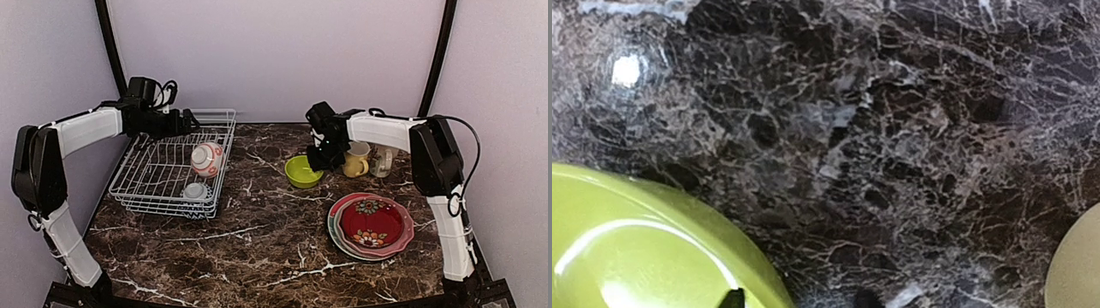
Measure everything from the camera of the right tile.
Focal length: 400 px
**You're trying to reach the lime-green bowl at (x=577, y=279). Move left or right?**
Left.

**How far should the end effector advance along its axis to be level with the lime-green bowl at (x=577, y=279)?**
About 11mm.

